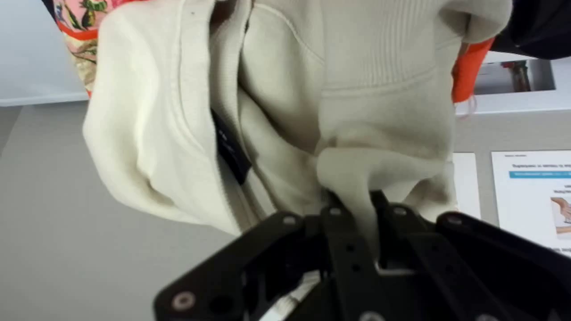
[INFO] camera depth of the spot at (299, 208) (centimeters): 15.3
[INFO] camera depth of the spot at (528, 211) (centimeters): 57.7
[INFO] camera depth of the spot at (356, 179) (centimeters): 13.4
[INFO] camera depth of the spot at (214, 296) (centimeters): 8.4
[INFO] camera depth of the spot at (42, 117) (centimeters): 106.4
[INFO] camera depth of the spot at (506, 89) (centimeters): 66.2
